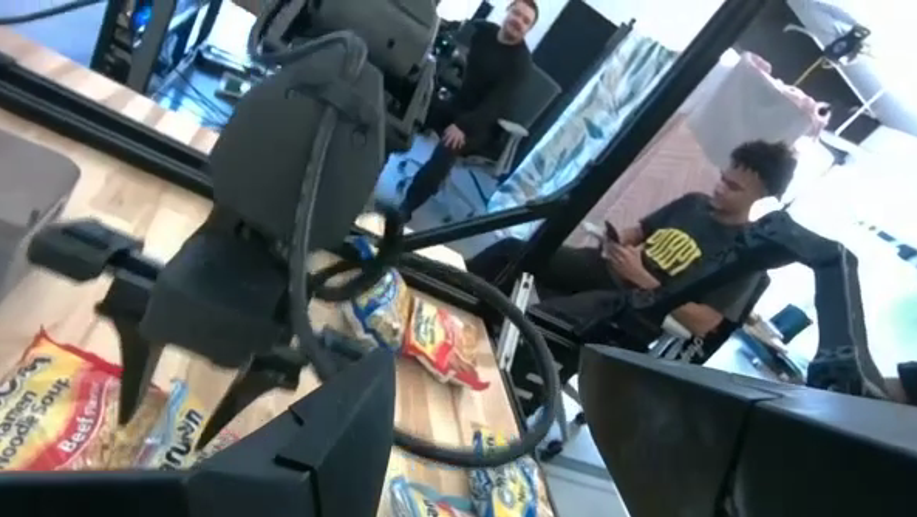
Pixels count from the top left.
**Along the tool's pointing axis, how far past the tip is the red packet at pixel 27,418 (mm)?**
158 millimetres.

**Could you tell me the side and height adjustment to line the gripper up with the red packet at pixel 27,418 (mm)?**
263 millimetres to the left, 124 millimetres down.

